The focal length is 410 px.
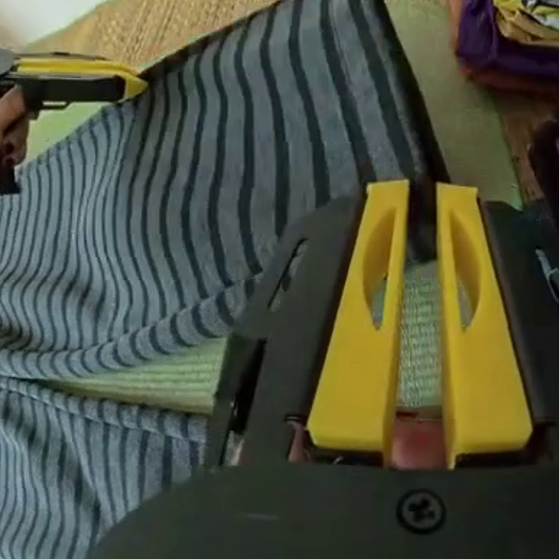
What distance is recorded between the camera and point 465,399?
6.4 cm

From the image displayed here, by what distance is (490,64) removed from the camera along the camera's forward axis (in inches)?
9.33

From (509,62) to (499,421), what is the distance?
0.901ft

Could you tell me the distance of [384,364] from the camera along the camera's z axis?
0.236ft

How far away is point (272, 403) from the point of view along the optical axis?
73 mm

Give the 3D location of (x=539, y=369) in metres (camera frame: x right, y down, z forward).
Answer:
(0.044, 0.018, 0.062)

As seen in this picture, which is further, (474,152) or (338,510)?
(474,152)

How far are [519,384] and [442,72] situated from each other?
0.323m

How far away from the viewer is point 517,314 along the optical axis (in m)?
0.070

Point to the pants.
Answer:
(159, 187)

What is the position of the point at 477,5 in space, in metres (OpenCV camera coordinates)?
(0.141, -0.212, 0.239)

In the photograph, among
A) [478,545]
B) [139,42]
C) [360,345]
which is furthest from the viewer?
[139,42]

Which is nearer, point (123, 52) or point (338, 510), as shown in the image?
point (338, 510)

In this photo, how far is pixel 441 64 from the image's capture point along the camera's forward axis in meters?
0.303

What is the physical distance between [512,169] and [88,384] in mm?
391

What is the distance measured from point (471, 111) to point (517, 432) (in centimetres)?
29.5

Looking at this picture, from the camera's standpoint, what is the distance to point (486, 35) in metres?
0.231

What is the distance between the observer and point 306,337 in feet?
0.261
